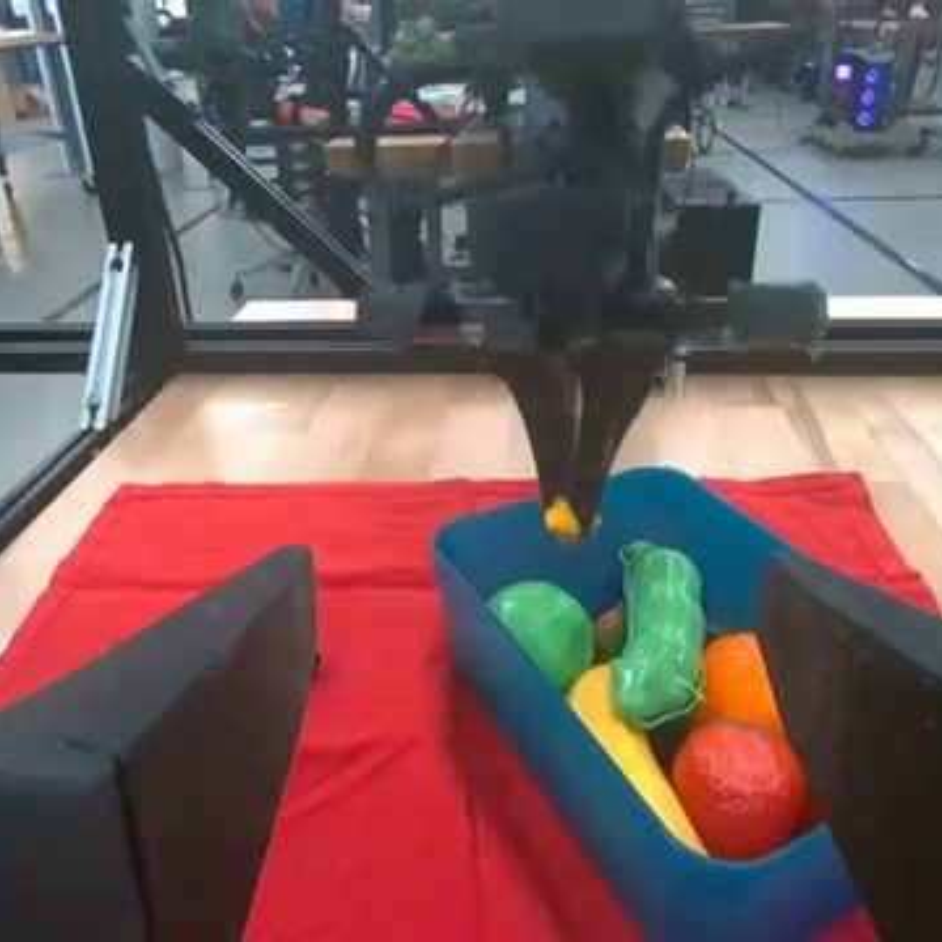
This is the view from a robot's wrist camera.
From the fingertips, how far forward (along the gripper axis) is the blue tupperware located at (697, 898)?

3.0 inches

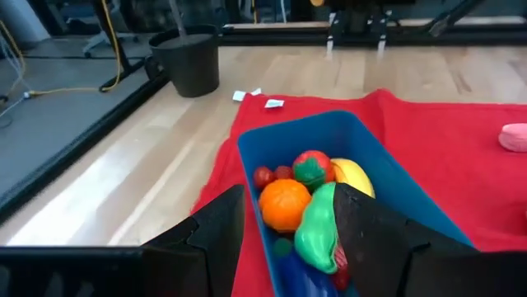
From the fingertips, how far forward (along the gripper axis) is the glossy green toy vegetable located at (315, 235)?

2.5 inches

